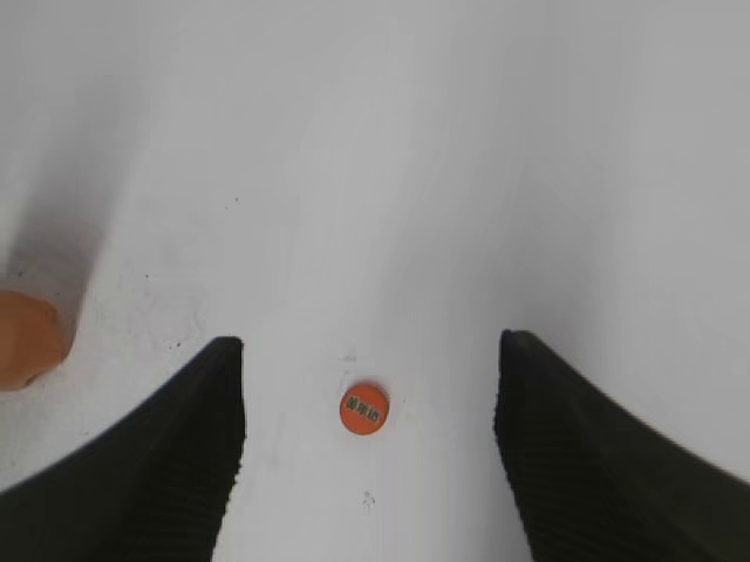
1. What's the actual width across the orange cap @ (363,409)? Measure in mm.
29 mm.
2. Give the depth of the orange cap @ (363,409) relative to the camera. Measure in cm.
34 cm.
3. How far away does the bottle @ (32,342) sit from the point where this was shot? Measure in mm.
337 mm.
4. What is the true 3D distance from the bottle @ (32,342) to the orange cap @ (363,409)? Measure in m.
0.20 m.
